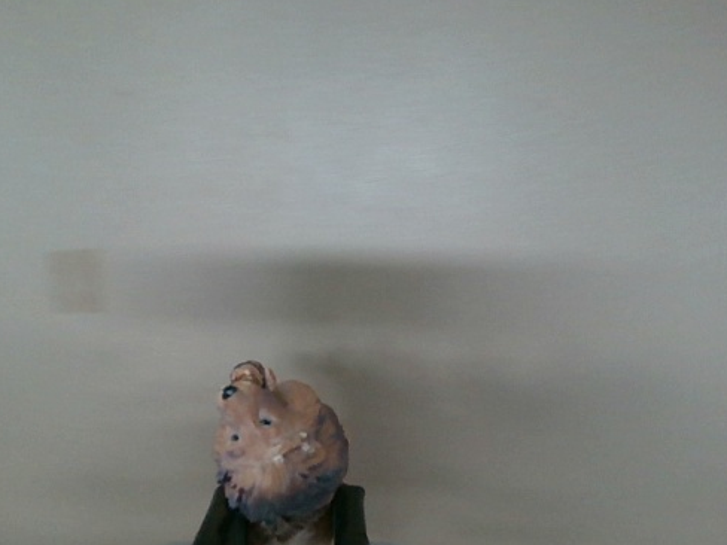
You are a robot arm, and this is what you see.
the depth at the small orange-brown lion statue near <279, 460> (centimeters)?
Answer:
13.1 cm
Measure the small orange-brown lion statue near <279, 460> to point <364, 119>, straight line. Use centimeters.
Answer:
16.5 cm
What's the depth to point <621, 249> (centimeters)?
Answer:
25.9 cm
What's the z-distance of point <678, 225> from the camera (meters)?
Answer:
0.258 m
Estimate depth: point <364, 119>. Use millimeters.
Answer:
252 mm
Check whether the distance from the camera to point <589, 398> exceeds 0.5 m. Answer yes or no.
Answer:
no
